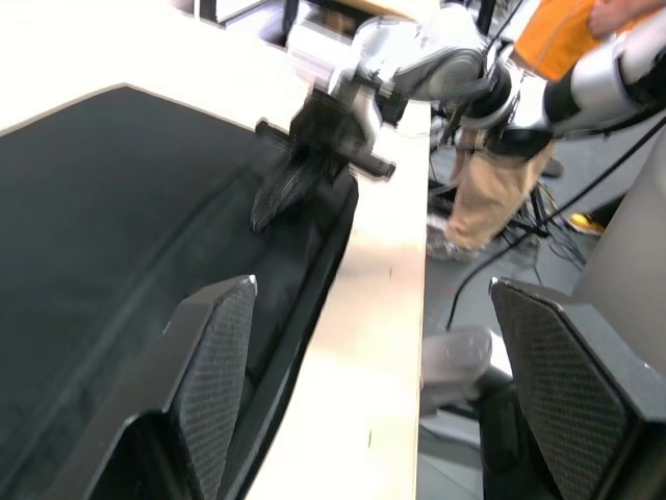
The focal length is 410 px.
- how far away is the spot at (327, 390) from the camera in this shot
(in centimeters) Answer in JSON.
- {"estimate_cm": 25.0}
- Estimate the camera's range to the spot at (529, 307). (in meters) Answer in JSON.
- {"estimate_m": 0.085}
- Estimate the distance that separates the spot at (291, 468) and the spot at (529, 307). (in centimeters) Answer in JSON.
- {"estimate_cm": 17.7}
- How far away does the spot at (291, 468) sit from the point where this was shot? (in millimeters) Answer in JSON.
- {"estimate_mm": 215}
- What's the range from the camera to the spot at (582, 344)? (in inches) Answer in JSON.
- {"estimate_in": 2.7}
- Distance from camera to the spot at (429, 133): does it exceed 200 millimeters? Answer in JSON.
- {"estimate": true}
